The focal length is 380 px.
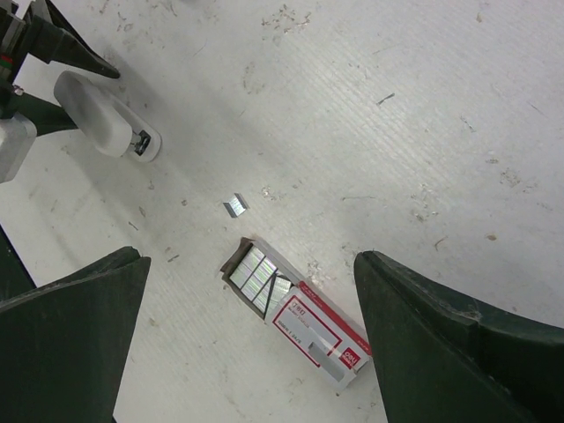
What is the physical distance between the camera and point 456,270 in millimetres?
242

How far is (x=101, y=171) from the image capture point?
0.346m

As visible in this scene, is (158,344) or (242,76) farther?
(158,344)

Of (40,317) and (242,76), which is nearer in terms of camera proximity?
(40,317)

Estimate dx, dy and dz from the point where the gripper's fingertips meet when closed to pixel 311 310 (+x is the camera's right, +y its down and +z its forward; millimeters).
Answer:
(32, 48, 108)

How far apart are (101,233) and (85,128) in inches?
3.95

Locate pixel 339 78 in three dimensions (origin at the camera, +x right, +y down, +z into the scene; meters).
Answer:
(0.040, -0.092, 0.267)

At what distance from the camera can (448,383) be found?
8.2cm

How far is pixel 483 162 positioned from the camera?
23.7 centimetres

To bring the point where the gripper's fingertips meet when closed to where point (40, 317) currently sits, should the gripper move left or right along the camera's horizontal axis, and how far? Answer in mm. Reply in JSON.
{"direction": "left", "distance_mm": 37}

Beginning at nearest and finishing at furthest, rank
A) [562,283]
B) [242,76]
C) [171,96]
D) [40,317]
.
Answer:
[40,317]
[562,283]
[242,76]
[171,96]

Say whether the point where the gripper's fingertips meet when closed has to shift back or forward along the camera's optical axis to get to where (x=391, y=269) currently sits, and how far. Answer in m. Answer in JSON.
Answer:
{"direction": "back", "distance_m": 0.029}

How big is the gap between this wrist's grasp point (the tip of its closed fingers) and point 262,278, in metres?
0.135

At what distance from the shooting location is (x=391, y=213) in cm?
25.5

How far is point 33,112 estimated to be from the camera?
0.293 m

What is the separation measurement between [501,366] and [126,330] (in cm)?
10.9

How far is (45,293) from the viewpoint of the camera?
3.51 inches

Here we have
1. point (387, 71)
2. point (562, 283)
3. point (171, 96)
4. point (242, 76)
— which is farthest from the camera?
point (171, 96)

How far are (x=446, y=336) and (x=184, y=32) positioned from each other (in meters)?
0.312

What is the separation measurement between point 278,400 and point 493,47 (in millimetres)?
276

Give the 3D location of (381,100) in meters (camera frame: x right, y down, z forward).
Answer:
(0.065, -0.074, 0.258)

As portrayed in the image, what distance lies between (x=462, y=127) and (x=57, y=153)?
14.08 inches

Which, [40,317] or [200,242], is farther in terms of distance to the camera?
[200,242]

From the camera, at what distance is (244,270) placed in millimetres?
285

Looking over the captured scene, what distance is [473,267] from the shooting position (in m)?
0.239

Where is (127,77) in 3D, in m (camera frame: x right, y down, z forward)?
(-0.140, -0.121, 0.335)

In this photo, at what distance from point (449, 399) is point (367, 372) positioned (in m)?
0.190
